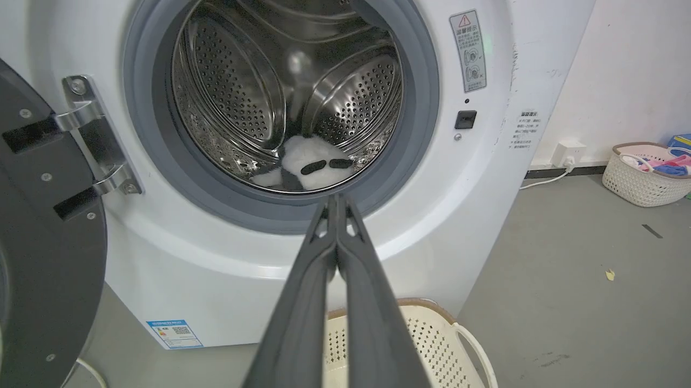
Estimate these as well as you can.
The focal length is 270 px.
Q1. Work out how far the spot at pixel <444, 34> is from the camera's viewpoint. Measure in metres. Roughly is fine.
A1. 0.26m.

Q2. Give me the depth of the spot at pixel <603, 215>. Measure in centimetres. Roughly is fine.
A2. 87cm.

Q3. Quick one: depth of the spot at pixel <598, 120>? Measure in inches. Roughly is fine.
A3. 37in.

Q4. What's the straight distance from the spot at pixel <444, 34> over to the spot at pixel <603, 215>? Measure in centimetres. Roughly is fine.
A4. 104cm.

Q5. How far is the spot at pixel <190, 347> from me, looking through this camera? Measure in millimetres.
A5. 521mm.

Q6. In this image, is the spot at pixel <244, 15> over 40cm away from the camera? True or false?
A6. True.

